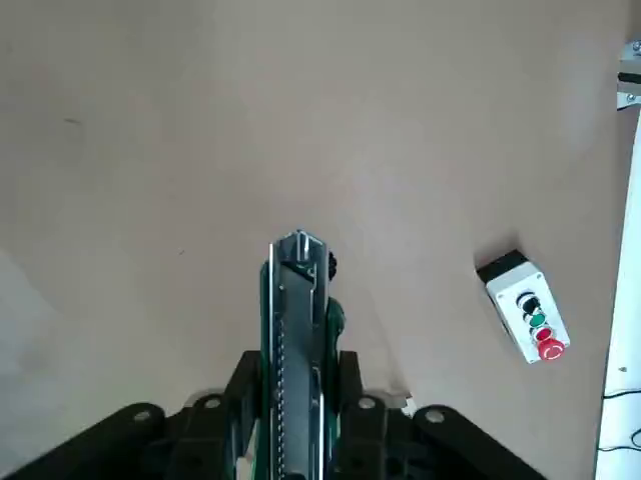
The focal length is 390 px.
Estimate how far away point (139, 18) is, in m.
0.41
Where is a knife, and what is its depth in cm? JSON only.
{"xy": [293, 340], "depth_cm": 14.3}
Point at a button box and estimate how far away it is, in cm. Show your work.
Pixel: (523, 318)
Edges: (501, 256), (553, 359)
Size in pixels = √((553 - 501)² + (359 - 256)²) = 115 px
Real size ≈ 17.7 cm
Distance from the camera = focal length × real size / size in pixels = 390 × 17.7 / 115 = 60.0 cm
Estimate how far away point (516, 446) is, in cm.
83.1
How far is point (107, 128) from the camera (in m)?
0.45
